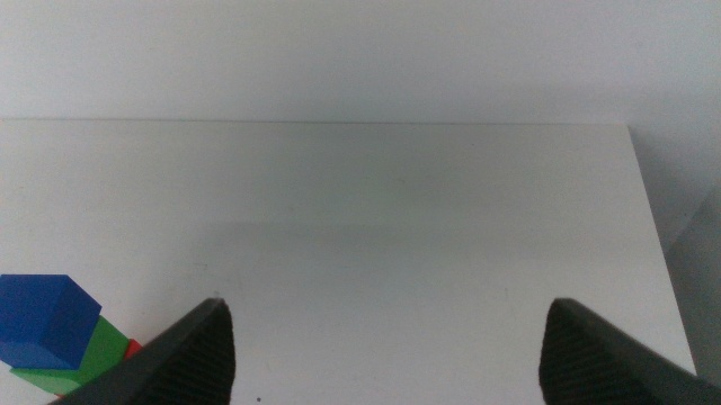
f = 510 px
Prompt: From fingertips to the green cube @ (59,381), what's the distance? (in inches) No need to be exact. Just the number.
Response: 14

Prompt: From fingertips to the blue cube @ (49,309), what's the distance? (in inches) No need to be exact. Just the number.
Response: 12

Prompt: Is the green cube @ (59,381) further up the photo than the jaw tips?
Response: no

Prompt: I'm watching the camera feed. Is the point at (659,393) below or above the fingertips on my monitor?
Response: below

